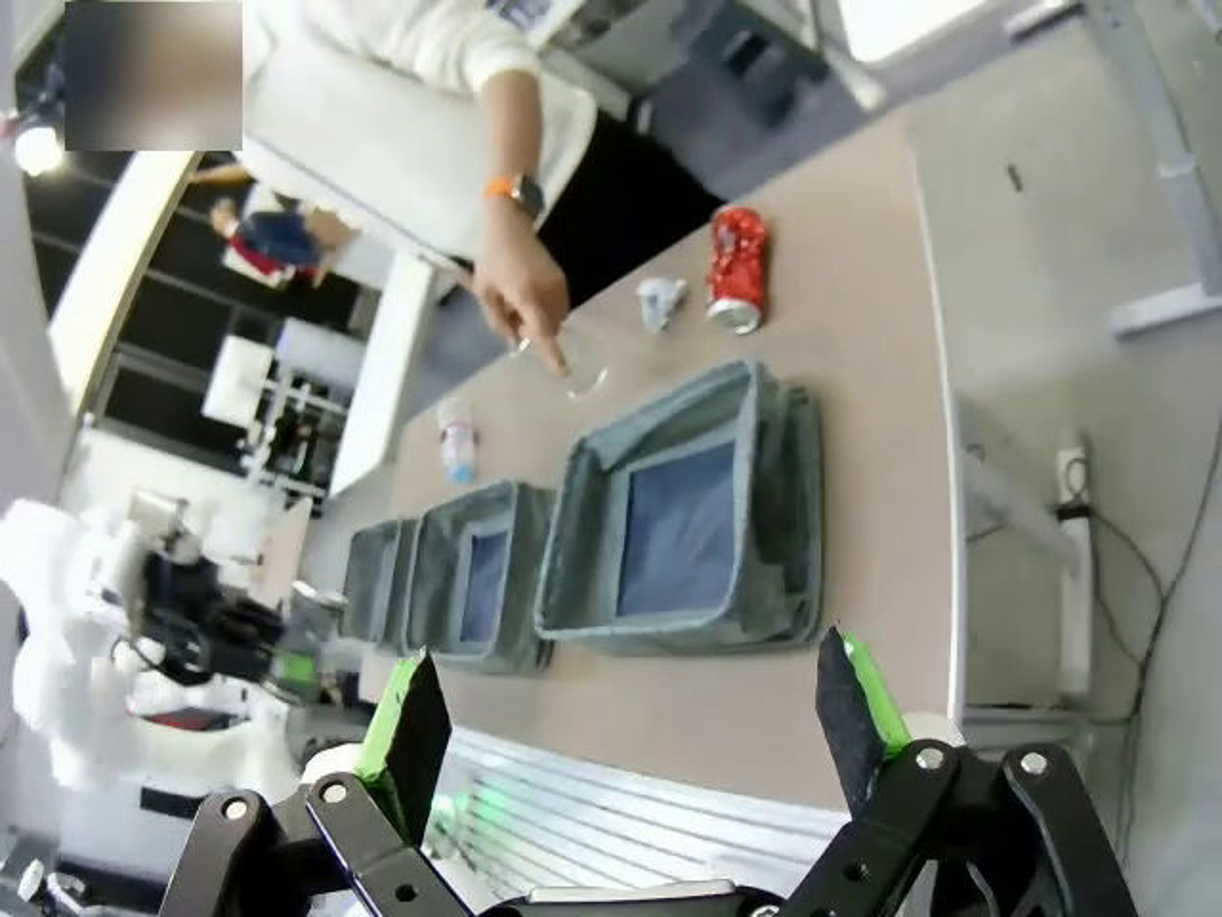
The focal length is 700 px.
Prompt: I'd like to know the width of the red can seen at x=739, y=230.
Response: About 2.2 in.

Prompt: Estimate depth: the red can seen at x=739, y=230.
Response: About 26.3 in.

